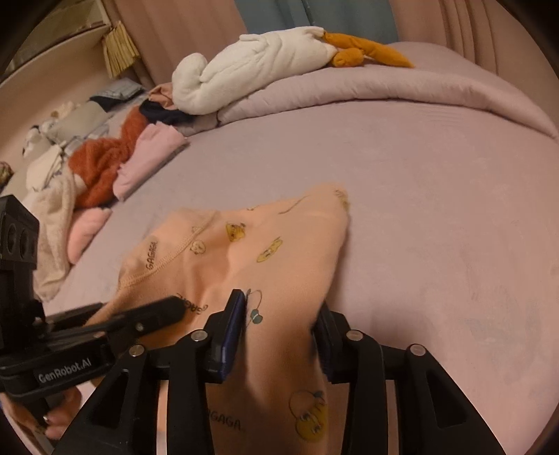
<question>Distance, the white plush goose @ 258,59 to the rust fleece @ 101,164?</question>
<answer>Straight line: 54.9 centimetres.</answer>
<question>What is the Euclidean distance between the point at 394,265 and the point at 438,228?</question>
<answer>Straight line: 6.6 centimetres.</answer>
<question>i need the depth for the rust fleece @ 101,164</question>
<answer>Depth: 46.6 centimetres.</answer>
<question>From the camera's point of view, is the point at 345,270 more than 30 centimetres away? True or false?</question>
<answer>False</answer>
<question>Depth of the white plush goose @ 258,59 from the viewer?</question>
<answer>It's 41.4 centimetres away.</answer>
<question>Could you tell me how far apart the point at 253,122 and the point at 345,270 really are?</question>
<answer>Just about 47.0 centimetres.</answer>
